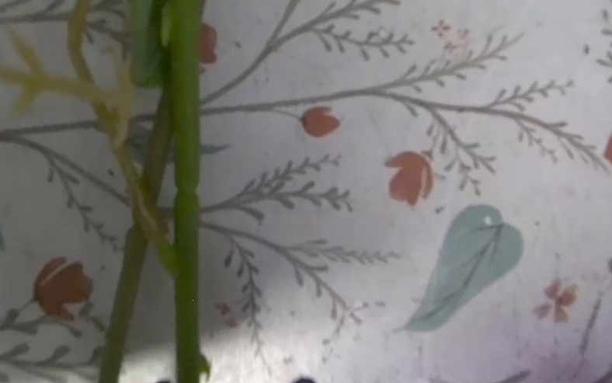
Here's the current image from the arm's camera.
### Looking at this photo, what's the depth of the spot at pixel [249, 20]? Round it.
10 centimeters

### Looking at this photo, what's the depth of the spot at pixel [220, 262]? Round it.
11 centimeters

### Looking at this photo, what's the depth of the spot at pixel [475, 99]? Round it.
12 centimeters

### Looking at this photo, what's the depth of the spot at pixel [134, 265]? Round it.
11 centimeters

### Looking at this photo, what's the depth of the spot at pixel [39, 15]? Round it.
9 centimeters

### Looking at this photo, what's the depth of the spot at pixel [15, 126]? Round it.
9 centimeters

